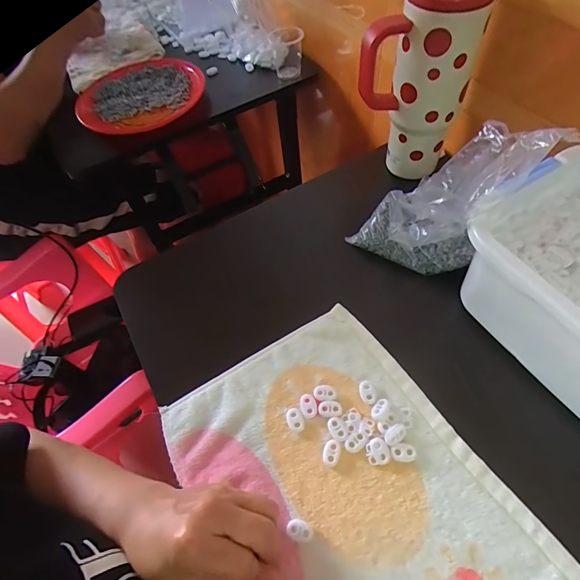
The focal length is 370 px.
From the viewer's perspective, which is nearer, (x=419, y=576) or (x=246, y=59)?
(x=419, y=576)

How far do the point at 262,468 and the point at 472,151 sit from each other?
36.4 cm

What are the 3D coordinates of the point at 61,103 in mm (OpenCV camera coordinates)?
(-412, -337, 667)

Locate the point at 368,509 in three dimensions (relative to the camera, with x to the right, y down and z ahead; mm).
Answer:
(66, 184, 309)

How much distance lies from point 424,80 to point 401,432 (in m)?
0.366

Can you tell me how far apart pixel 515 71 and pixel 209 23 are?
660 mm

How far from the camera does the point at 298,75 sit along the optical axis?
28.86 inches

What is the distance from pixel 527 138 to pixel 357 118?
46.7cm

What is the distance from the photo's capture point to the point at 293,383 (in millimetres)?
374

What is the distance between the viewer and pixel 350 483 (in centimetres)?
32.1

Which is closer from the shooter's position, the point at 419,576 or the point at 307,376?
the point at 419,576

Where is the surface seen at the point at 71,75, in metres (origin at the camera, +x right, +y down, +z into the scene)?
(-0.476, -0.468, 0.808)

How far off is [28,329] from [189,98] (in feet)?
2.829

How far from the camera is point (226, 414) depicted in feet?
1.182

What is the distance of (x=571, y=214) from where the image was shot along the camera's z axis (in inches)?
14.22

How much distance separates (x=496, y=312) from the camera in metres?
0.345

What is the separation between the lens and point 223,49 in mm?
818

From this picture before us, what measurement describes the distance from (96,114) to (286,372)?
604 millimetres

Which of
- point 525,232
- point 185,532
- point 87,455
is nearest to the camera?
point 185,532

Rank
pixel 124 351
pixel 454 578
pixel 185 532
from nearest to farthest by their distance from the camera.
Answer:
pixel 185 532
pixel 454 578
pixel 124 351

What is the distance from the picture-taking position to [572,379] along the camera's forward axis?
0.306 m

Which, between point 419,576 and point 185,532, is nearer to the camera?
point 185,532

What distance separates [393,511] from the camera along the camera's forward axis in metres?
0.307
